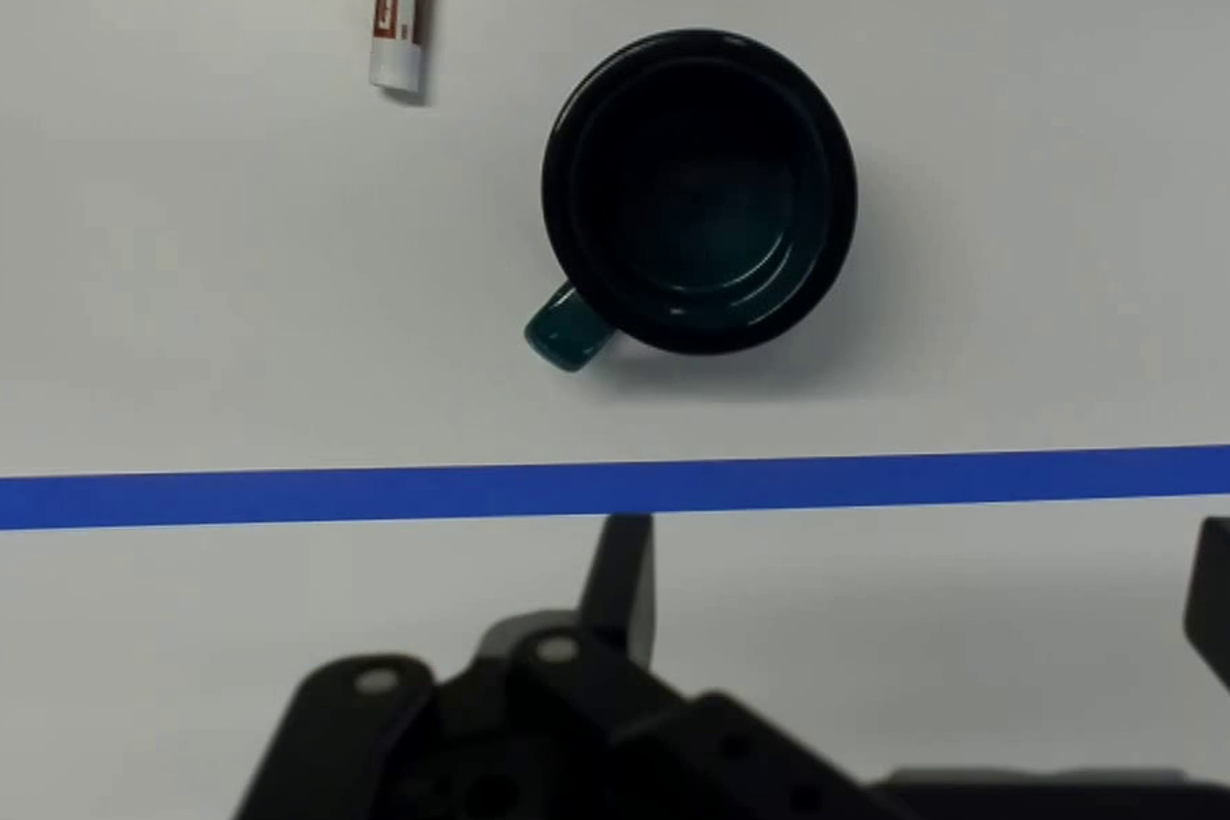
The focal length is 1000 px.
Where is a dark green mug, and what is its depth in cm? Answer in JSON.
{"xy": [697, 163], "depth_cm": 40.0}
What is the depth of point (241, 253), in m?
0.406
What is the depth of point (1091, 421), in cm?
45.1
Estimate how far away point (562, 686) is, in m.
0.108
